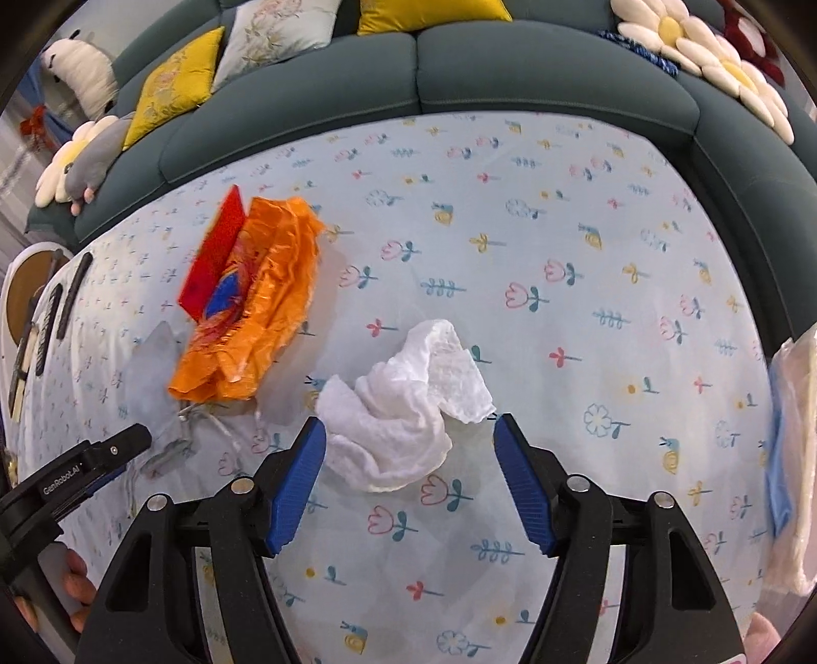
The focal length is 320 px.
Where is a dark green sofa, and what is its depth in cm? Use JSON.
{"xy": [419, 82], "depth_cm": 46.6}
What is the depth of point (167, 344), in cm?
19.4
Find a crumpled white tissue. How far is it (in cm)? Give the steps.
Position in the image: (409, 404)
Endpoints: (372, 367), (435, 470)
Size in the image = √((435 - 372)² + (470 - 367)²) = 121 px
Real size ≈ 5.2 cm
Distance from the camera = focal length × real size / size in the image = 320 × 5.2 / 121 = 13.8 cm
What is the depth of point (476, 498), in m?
0.131
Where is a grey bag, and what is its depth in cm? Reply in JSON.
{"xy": [148, 368], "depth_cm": 18.9}
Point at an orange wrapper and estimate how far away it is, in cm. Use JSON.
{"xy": [256, 307], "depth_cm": 16.6}
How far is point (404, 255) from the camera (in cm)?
18.6
